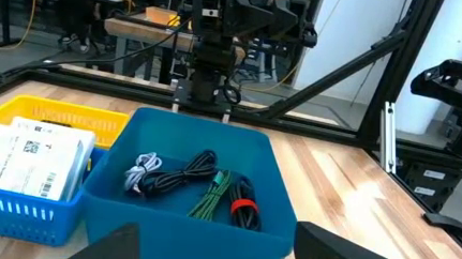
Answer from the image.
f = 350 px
Input: For alignment with the teal tray at <187, 245>, how should the TCP move across and up or down in its own frame (centimetres)? Round it. Answer in a sentence.
Output: To center the teal tray at <187, 245> on the tool axis, the gripper moves 1 cm to the left and 10 cm down.
